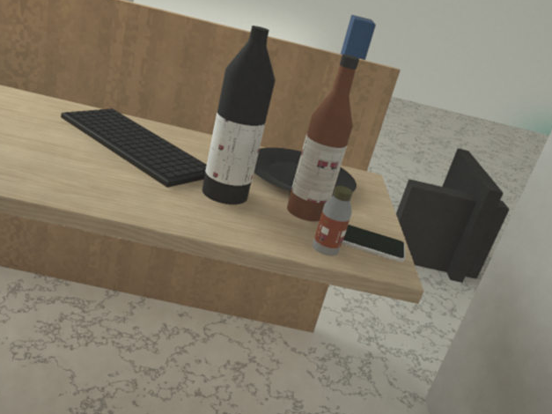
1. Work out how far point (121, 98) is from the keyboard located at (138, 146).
approx 1.5 feet
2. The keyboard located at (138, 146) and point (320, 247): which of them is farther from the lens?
The more distant is the keyboard located at (138, 146).
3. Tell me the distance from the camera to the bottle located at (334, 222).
3.0 feet or so.
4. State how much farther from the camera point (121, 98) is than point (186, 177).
The gap is 1.5 feet.
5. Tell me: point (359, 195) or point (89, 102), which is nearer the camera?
Pretty sure it's point (359, 195).
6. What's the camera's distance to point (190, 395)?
Roughly 4.8 feet from the viewpoint.
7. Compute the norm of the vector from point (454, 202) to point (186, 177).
The distance is about 5.0 feet.
